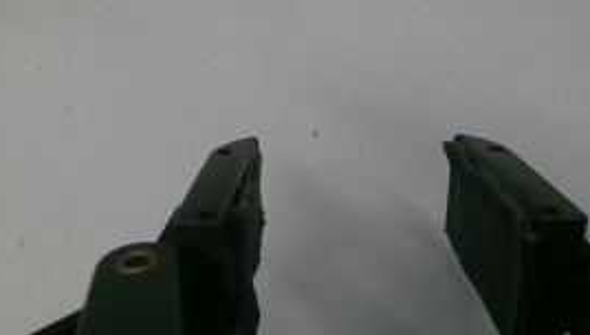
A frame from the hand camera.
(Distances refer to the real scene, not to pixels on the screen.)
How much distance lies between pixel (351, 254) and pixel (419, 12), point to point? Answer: 0.084 m
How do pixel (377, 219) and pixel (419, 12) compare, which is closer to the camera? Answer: pixel (377, 219)
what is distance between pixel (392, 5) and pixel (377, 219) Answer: 0.075 m
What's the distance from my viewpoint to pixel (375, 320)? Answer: 0.110 m
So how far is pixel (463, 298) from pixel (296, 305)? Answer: 0.039 m
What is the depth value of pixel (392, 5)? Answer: 0.155 m
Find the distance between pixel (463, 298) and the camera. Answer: 0.110 m
